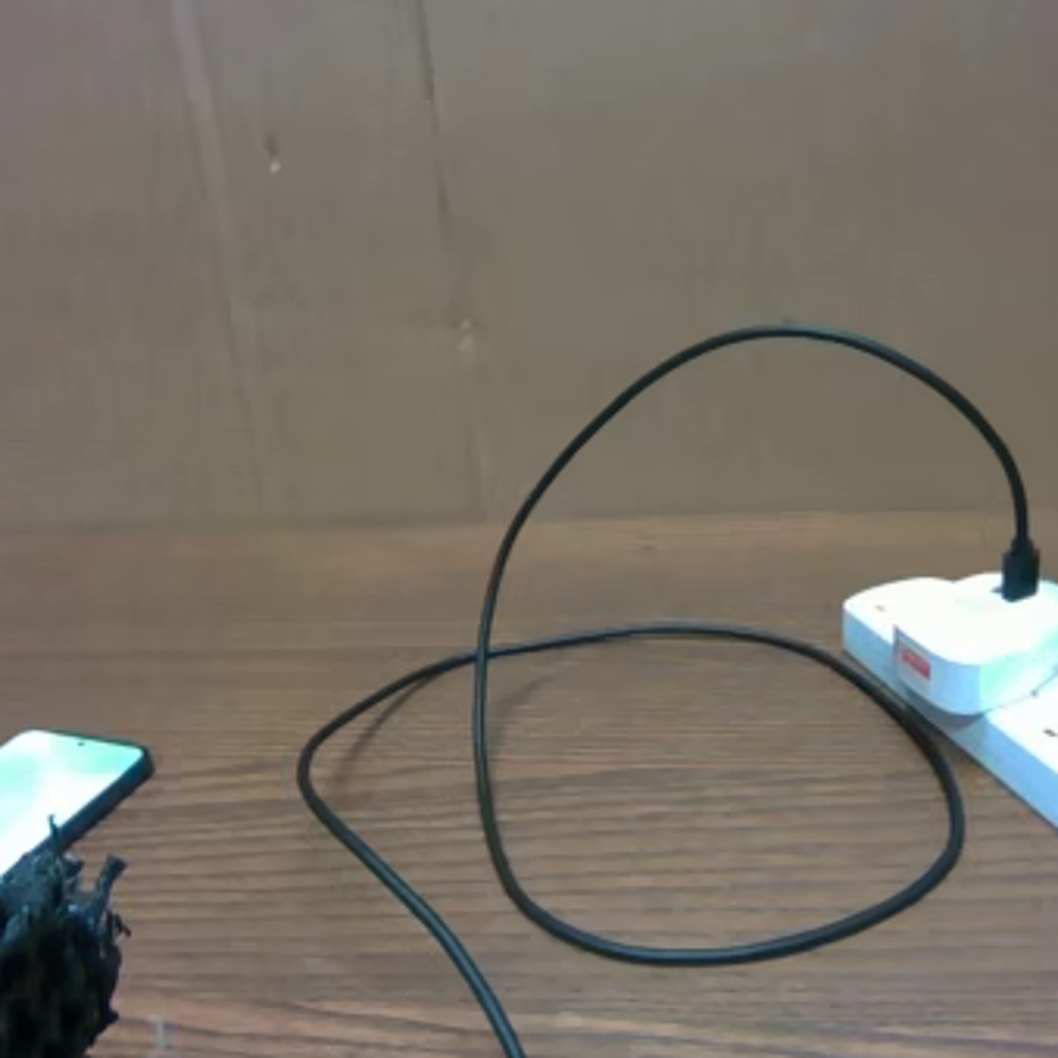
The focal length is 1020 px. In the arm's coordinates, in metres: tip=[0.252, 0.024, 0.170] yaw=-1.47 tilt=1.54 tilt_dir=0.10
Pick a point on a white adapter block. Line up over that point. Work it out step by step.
White adapter block: at (969, 641)
Where the gripper would land: below the image
Gap right in the image ≈ 0.121 m
Gap up in the image ≈ 0.257 m
Image right, in the arm's axes = (cos(yaw), sin(yaw)) = (cos(-1.47), sin(-1.47)) = (0.101, -0.995)
Image up, in the arm's axes = (-sin(yaw), cos(yaw)) = (0.995, 0.101)
Move = gap right × image right + gap up × image up = 0.121 × (0.101, -0.995) + 0.257 × (0.995, 0.101) = (0.268, -0.094) m
Target = tip + move = (0.252, 0.024) + (0.268, -0.094) = (0.520, -0.070) m
Length of the move = √(0.268² + (-0.094)²) = 0.284 m
Lined up before the move (within 0.02 m)? 0.284 ≥ 0.02, so no
